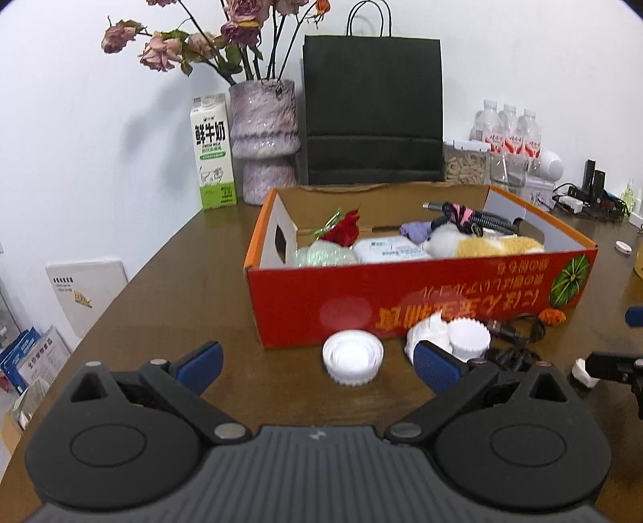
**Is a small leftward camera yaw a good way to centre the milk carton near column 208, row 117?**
Yes.

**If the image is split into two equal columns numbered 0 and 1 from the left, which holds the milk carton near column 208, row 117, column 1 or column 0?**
Column 0.

